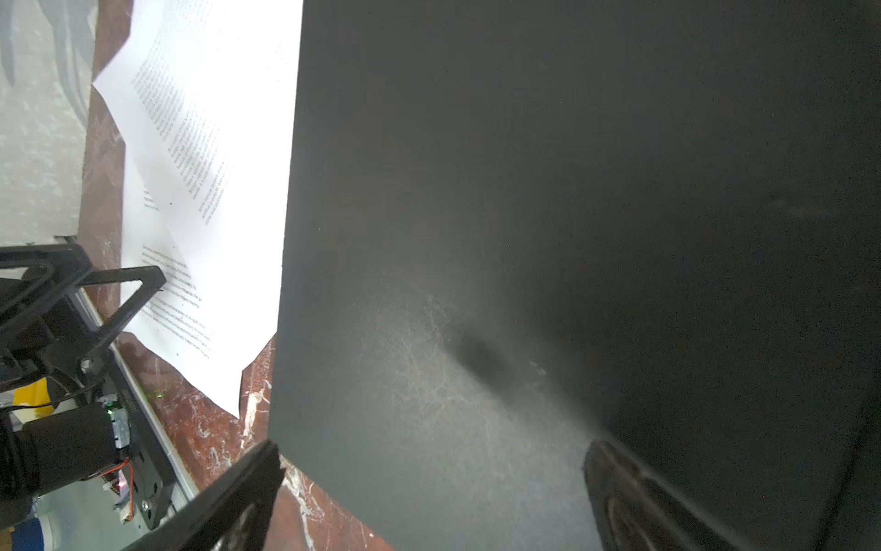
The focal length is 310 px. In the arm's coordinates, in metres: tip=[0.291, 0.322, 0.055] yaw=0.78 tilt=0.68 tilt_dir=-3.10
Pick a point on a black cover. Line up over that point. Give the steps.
Black cover: pixel (582, 230)
Where the gripper would land: (477, 403)
Error right in the image ~ 0.039 m
Error up in the image ~ 0.065 m
Image right, in the arm's axes = (cos(yaw), sin(yaw)) = (cos(0.78), sin(0.78)) = (0.711, 0.703)
Image up, in the arm's axes = (-sin(yaw), cos(yaw)) = (-0.703, 0.711)
Move = error right * image right + error up * image up = 0.039 * (0.711, 0.703) + 0.065 * (-0.703, 0.711) = (-0.018, 0.074) m
Target = tip + move = (0.291, 0.322) + (-0.018, 0.074) = (0.273, 0.396) m
Distance to move = sqrt((-0.018)**2 + 0.074**2) = 0.076 m
Lined up already (within 0.02 m)? 0.076 >= 0.02, so no
